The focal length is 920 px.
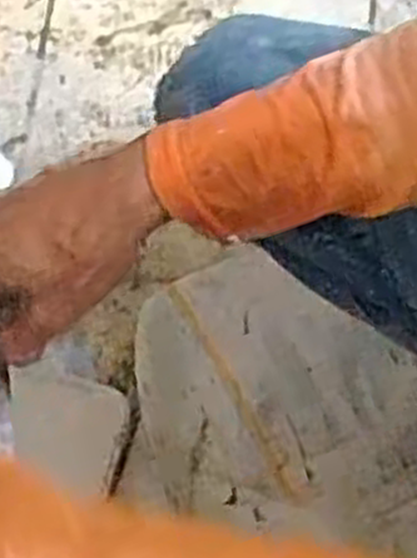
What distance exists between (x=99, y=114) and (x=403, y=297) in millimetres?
412

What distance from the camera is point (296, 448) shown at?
2.482 feet

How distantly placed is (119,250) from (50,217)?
40 millimetres

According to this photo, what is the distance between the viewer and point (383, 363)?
76.6 centimetres

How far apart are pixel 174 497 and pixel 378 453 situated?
0.534ft

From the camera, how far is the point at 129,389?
0.80m

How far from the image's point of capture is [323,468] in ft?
2.46

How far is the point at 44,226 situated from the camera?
1.599ft

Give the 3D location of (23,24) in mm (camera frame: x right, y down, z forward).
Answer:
(-173, -238, 857)

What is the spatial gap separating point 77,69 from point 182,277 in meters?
0.22

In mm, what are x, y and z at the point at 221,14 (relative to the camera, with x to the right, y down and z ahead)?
(11, -248, 846)

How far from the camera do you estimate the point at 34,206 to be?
491mm

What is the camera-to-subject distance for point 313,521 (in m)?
0.73

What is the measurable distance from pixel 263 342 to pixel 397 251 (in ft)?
0.95

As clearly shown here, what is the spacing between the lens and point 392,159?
44.1 centimetres

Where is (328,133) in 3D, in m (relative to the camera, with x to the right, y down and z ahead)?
(0.059, -0.071, 0.444)

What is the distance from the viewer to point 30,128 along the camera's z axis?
0.84 m
